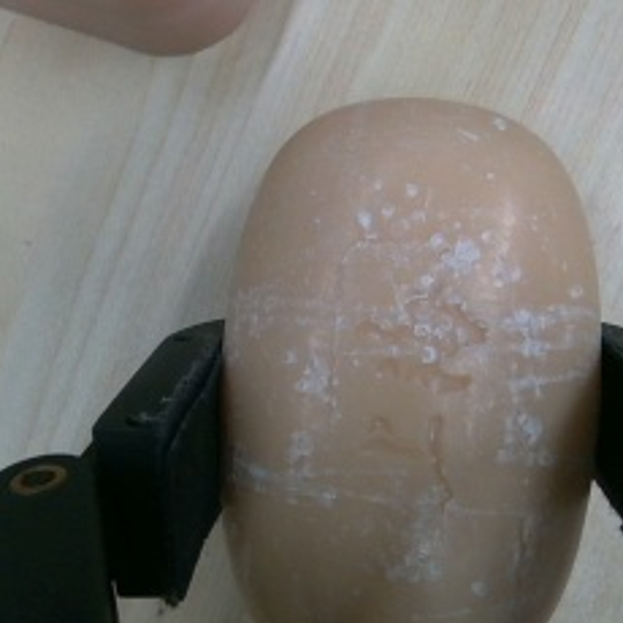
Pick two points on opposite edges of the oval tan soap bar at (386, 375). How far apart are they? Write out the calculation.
Real size ≈ 5.1 cm
Edges: (226, 375), (597, 375)
Size in the image = 597 − 226 = 371 px
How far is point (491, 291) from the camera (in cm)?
7.3
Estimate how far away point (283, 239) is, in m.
0.078
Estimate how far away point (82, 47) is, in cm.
12.7
